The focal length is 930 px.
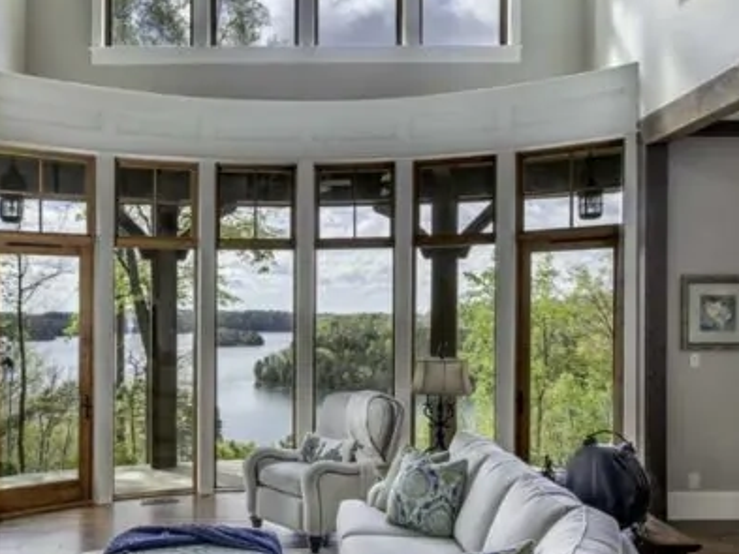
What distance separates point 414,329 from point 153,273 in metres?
2.25

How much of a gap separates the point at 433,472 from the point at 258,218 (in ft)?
12.1

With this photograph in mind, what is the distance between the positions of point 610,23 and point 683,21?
1.50 m

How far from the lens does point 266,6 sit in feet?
26.4

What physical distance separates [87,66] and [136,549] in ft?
15.8

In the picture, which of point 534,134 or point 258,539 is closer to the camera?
point 258,539

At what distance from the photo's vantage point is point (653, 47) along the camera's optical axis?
6.62m

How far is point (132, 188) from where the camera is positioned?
756cm

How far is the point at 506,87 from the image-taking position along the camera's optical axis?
7.55 meters

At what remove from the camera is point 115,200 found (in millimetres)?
7439

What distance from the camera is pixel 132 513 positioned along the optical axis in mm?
6994

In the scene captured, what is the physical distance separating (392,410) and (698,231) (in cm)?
266

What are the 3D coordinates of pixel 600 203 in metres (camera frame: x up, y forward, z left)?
(0.57, 7.27, -1.76)

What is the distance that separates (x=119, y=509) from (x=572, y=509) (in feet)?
15.1

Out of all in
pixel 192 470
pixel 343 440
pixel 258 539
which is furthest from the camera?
pixel 192 470

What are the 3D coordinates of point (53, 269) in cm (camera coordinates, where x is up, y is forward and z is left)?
(6, 719, 251)

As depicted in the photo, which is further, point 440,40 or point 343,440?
point 440,40

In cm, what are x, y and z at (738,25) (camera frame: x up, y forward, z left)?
(141, 527, -205)

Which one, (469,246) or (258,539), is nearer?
(258,539)

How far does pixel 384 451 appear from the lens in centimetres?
625

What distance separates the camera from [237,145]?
25.5 feet

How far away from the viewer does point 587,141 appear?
7226mm

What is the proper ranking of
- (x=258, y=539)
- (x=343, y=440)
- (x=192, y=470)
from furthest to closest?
(x=192, y=470), (x=343, y=440), (x=258, y=539)
